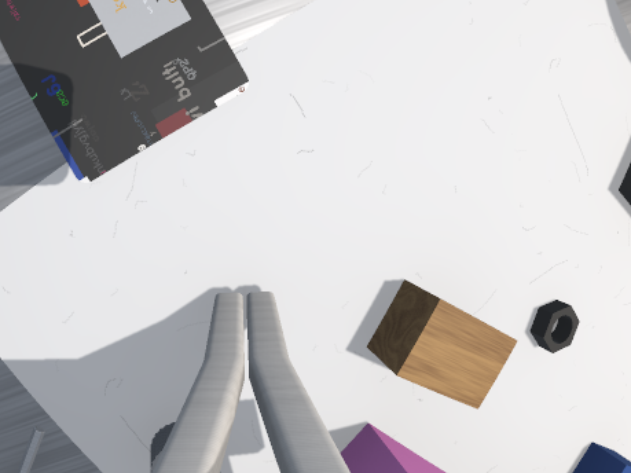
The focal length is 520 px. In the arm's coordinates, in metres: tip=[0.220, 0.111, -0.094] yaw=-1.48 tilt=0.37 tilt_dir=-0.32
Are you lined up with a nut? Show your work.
Nut: pixel (561, 329)
Going straight down, the gripper lands at: (242, 301)
Offset right in the picture ≈ 0.119 m
Offset up in the picture ≈ -0.024 m
Picture right, in the arm's axes = (cos(yaw), sin(yaw)) = (cos(-1.48), sin(-1.48)) = (0.091, -0.996)
Picture up, in the arm's axes = (-sin(yaw), cos(yaw)) = (0.996, 0.091)
Move = offset right · picture right + offset up · picture up = 0.119 · (0.091, -0.996) + (-0.024) · (0.996, 0.091) = (-0.013, -0.121) m
Goal = tip + move = (0.220, 0.111) + (-0.013, -0.121) = (0.207, -0.010) m
Distance to move = √((-0.013)² + (-0.121)²) = 0.122 m
Lined up (within 0.02 m)? 0.122 ≥ 0.02, so no
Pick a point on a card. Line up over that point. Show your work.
Card: pixel (96, 15)
Going straight down, the gripper lands at: (242, 301)
Offset right in the picture ≈ -0.038 m
Offset up in the picture ≈ 0.082 m
Picture right, in the arm's axes = (cos(yaw), sin(yaw)) = (cos(-1.48), sin(-1.48)) = (0.091, -0.996)
Picture up, in the arm's axes = (-sin(yaw), cos(yaw)) = (0.996, 0.091)
Move = offset right · picture right + offset up · picture up = -0.038 · (0.091, -0.996) + 0.082 · (0.996, 0.091) = (0.078, 0.045) m
Goal = tip + move = (0.220, 0.111) + (0.078, 0.045) = (0.298, 0.156) m
Distance to move = √(0.078² + 0.045²) = 0.090 m
Lined up already (within 0.02 m)? 0.090 ≥ 0.02, so no
